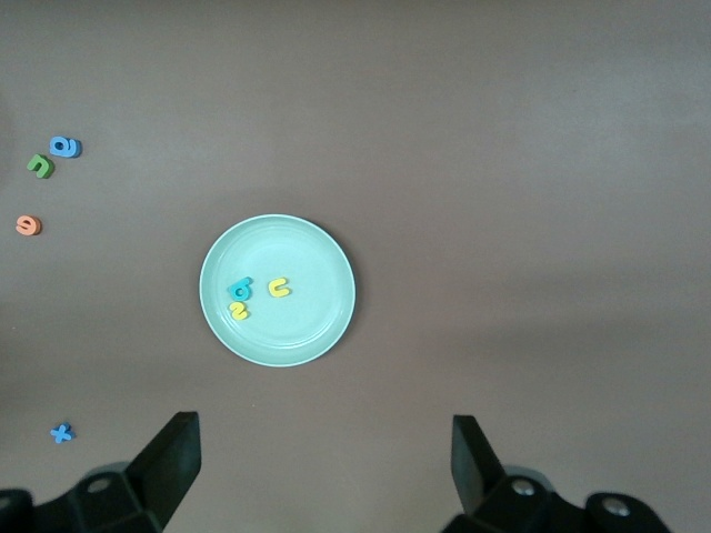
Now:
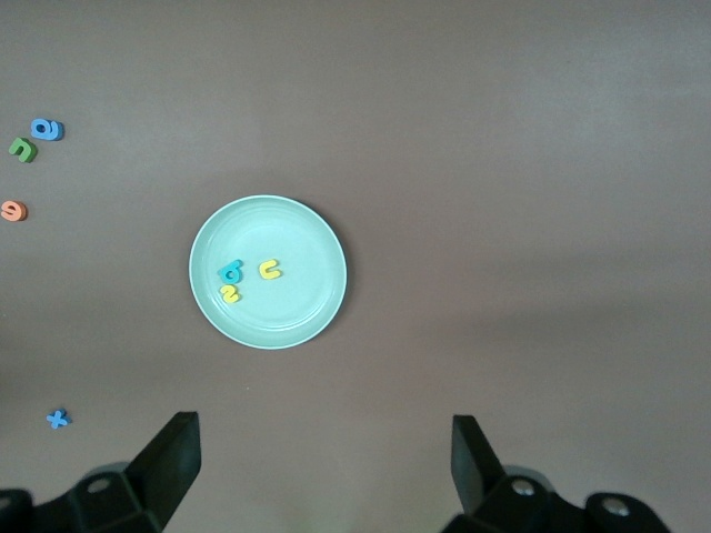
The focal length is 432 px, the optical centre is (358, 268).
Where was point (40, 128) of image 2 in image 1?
[58, 145]
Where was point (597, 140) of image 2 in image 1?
[602, 166]
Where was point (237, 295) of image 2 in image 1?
[245, 313]
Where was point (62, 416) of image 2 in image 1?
[66, 431]
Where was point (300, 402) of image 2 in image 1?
[306, 420]
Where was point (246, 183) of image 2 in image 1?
[257, 202]
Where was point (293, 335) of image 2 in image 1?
[301, 353]
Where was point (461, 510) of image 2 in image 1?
on the gripper
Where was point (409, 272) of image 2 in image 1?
[417, 292]
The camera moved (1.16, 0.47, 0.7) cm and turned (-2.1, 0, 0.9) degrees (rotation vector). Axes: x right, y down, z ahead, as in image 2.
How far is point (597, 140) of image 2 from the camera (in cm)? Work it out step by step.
Same point in image 1: (602, 166)
Lens distortion: small
Without the rotation = (602, 166) rotated by (2.1, 0, -0.9) degrees = (603, 145)
Parallax in x = 603 - 597 = 6 px, too small to triangulate
Depth by eye: about 52.3 cm
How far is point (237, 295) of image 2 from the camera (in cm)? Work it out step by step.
Same point in image 1: (245, 313)
Lens distortion: small
Without the rotation = (245, 313) rotated by (2.1, 0, -0.9) degrees = (246, 299)
Parallax in x = 246 - 237 = 9 px, too small to triangulate
Depth by eye: about 56.4 cm
